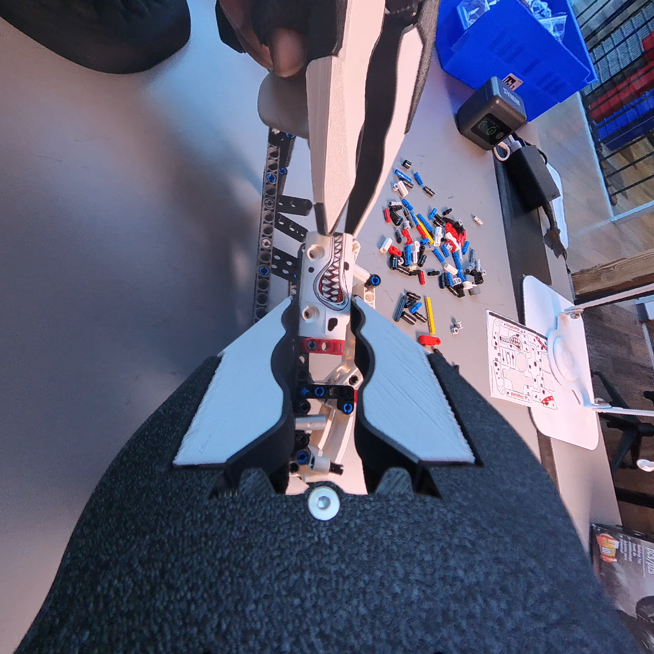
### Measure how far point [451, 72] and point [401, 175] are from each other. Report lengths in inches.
Approx. 11.1 in.

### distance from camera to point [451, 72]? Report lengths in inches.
Approx. 17.2 in.

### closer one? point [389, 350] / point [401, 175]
Point [389, 350].

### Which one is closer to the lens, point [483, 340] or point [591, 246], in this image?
Point [483, 340].

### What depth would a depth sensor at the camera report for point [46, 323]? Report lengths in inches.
Approx. 5.8 in.

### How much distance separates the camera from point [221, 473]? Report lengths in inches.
Approx. 2.4 in.

